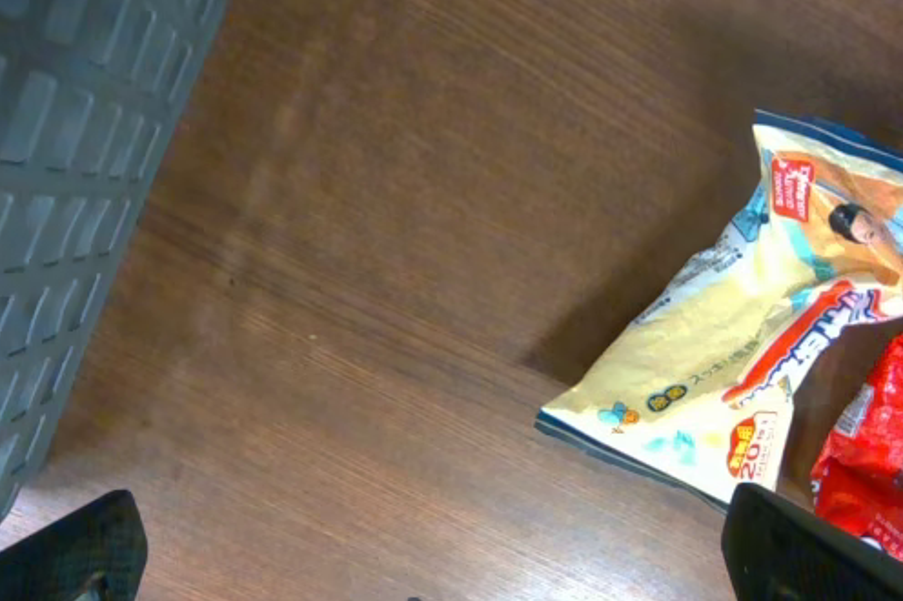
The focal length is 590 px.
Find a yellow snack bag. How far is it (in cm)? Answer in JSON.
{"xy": [856, 237], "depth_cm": 23.5}
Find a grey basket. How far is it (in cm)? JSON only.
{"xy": [26, 75], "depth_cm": 15.8}
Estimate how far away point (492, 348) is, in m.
0.320
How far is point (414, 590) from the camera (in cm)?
33.6
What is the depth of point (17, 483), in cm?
27.6
